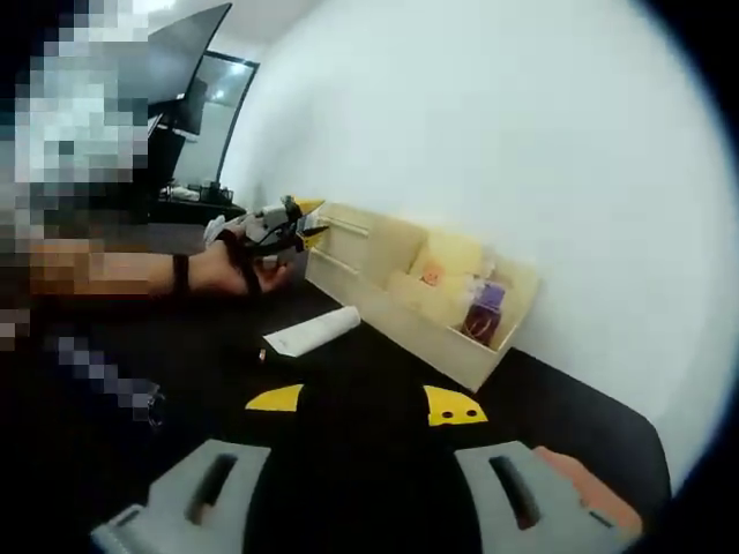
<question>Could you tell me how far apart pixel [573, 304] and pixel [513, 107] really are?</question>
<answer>About 39.7 cm.</answer>
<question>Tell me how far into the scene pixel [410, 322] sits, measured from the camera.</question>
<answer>About 28.4 cm.</answer>
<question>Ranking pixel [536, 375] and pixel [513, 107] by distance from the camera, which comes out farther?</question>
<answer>Pixel [513, 107].</answer>
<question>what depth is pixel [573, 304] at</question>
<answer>About 29.9 cm.</answer>
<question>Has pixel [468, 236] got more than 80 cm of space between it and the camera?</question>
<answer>Nope.</answer>
